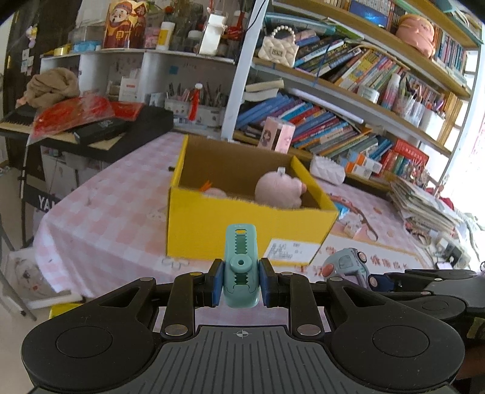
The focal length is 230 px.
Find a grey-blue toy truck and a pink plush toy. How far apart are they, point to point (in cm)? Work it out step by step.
Grey-blue toy truck: at (349, 267), depth ≈ 19.1 cm
Pink plush toy: at (280, 189), depth ≈ 35.5 cm
Gap in the image plane ≈ 9.4 cm
Depth gap = 35.5 - 19.1 = 16.4 cm
Total distance = sqrt(gap in the image plane^2 + depth gap^2) = sqrt(9.4^2 + 16.4^2) = 18.9 cm
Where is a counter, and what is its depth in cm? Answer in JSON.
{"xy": [100, 218], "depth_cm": 33.6}
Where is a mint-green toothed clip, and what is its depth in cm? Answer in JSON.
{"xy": [241, 267], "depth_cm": 12.5}
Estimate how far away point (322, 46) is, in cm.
61.4
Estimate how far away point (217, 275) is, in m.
0.11
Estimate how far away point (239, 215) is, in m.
0.29
